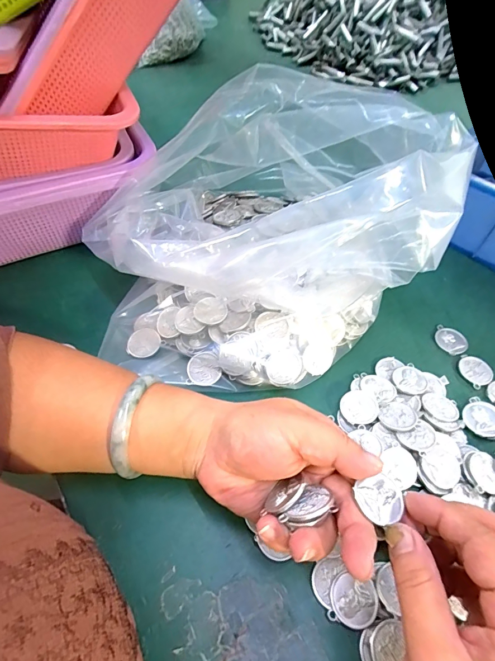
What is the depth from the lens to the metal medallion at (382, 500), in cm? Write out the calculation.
Opposite edges: (372, 476), (390, 525)
Real size across the view ≈ 2.9 cm
Apparent size = √((390 - 372)² + (525 - 476)²) = 52 px
Focal length ≈ 370 px
Depth = focal length × real size / apparent size = 370 × 2.9 / 52 = 20.6 cm
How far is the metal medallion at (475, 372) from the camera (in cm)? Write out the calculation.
Opposite edges: (460, 358), (489, 383)
Real size across the view ≈ 3.5 cm
Apparent size = √((489 - 460)² + (383 - 358)²) = 38 px
Depth = focal length × real size / apparent size = 370 × 3.5 / 38 = 34.1 cm
